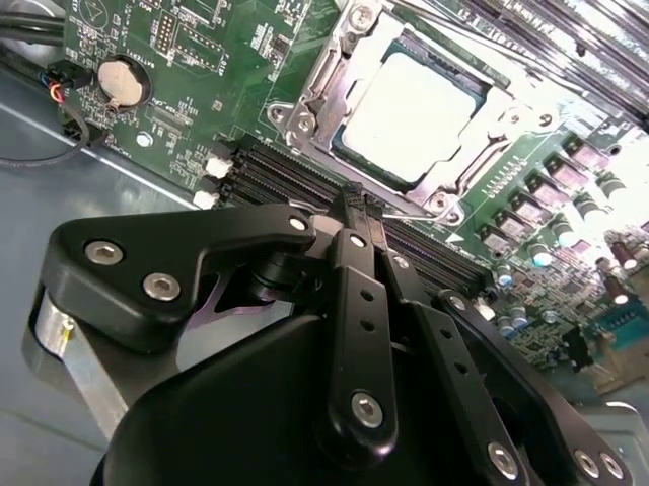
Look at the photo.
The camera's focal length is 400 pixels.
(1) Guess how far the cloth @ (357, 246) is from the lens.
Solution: I can't spot any cloth.
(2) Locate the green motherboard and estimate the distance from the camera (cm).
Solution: (194, 61), 16.9 centimeters
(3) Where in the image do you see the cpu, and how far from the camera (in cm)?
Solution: (411, 112), 15.8 centimeters
